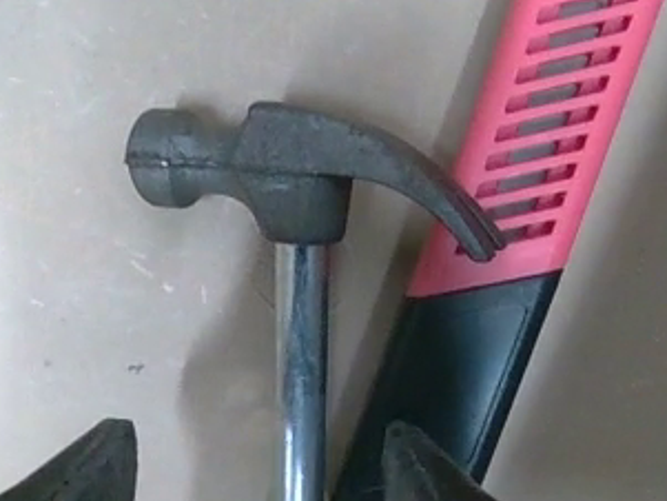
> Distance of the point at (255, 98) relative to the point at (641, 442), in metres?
0.098 m.
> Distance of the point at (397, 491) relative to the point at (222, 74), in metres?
0.081 m.
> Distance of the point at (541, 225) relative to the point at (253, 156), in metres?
0.049 m.
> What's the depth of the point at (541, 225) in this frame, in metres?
0.147 m.
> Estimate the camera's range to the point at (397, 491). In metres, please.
0.134 m.
